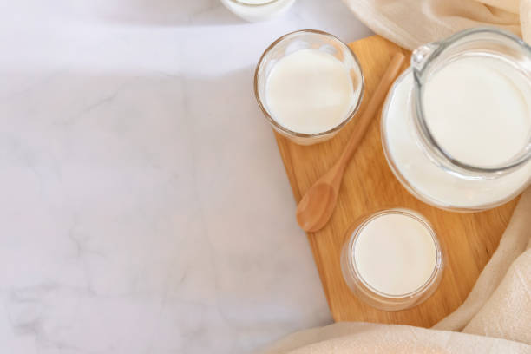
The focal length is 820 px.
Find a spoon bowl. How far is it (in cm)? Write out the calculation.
Pixel: (317, 206)
Endpoints: (304, 229), (329, 184)
Size in the image = √((329 − 304)² + (229 − 184)²) = 51 px
Physical size ≈ 3.8 cm
Distance = focal length × physical size ÷ size in the image = 820 × 3.8 ÷ 51 = 61.1 cm
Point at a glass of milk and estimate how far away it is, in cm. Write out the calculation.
Pixel: (308, 86)
Endpoints: (307, 29), (310, 143)
Size in the image = √((310 − 307)² + (143 − 29)²) = 114 px
Physical size ≈ 8.5 cm
Distance = focal length × physical size ÷ size in the image = 820 × 8.5 ÷ 114 = 61.1 cm
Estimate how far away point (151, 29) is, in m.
0.661
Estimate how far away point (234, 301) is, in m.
0.638
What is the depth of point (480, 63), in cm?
55.6
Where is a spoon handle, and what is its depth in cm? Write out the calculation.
Pixel: (370, 111)
Endpoints: (337, 171), (401, 53)
Size in the image = √((401 − 337)² + (171 − 53)²) = 134 px
Physical size ≈ 10.0 cm
Distance = focal length × physical size ÷ size in the image = 820 × 10.0 ÷ 134 = 61.2 cm
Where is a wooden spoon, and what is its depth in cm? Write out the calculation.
Pixel: (333, 178)
Endpoints: (304, 228), (401, 53)
Size in the image = √((401 − 304)² + (228 − 53)²) = 200 px
Physical size ≈ 14.9 cm
Distance = focal length × physical size ÷ size in the image = 820 × 14.9 ÷ 200 = 61.1 cm
